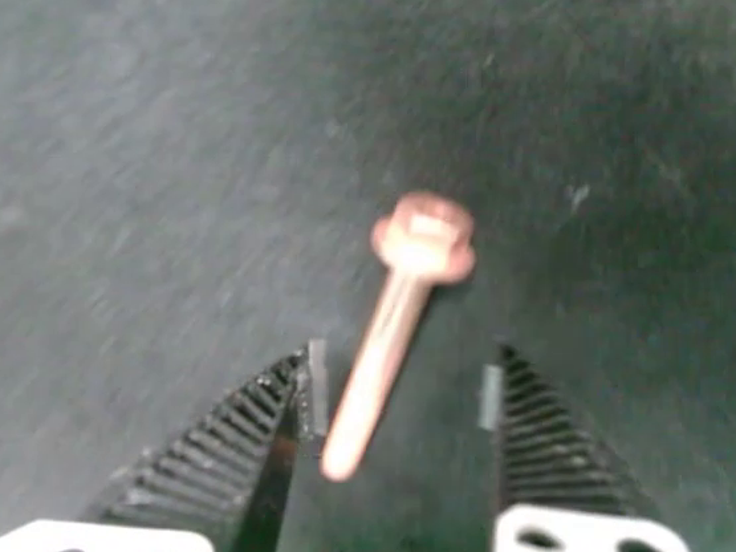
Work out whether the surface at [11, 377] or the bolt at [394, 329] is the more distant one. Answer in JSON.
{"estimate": "surface at [11, 377]"}
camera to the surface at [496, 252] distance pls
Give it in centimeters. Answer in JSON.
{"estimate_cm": 13}
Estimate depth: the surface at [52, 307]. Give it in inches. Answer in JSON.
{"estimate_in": 6}
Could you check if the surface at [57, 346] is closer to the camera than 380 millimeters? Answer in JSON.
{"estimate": true}
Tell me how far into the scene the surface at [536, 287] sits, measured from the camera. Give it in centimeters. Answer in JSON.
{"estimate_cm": 13}
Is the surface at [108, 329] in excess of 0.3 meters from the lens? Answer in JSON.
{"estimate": false}
